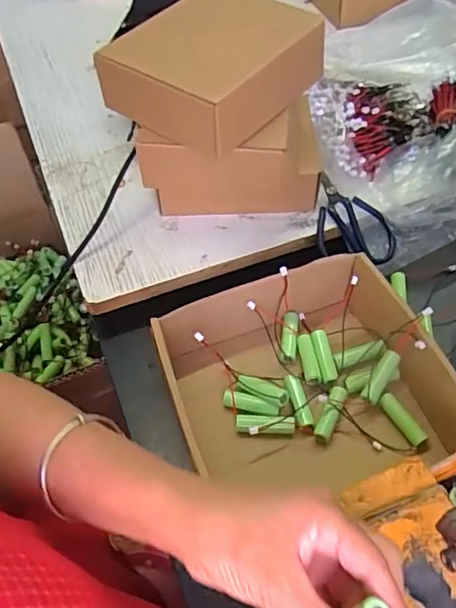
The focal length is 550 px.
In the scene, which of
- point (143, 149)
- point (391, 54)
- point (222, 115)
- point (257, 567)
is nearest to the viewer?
point (257, 567)

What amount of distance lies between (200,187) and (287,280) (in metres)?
0.125

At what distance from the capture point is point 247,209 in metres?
0.571

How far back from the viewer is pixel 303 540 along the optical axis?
25.6 cm

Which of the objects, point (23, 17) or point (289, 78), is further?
point (23, 17)

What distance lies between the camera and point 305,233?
1.833 feet

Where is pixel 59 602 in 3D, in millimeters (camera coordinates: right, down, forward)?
(-75, 133, 243)

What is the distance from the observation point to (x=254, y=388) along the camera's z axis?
46.6 centimetres

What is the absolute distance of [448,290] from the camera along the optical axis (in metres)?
0.551

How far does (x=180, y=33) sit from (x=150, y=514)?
396 mm

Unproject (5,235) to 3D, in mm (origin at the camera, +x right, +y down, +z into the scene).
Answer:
(-346, -107, 865)

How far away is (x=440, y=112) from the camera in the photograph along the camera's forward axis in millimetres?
615

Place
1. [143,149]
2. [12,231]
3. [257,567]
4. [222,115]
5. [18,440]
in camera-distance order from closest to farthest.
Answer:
1. [257,567]
2. [18,440]
3. [222,115]
4. [143,149]
5. [12,231]

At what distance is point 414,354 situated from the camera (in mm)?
448

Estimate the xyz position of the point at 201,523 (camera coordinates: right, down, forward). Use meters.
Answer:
(-0.013, 0.106, 0.264)

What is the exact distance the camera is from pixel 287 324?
1.673 ft

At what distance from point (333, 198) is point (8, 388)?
367 millimetres

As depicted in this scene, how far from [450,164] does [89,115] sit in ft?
1.460

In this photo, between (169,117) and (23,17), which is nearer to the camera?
(169,117)

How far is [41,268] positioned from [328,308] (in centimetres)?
50.8

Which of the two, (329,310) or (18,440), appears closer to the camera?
(18,440)

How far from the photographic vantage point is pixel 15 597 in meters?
0.225

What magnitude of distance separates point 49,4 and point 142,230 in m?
0.567
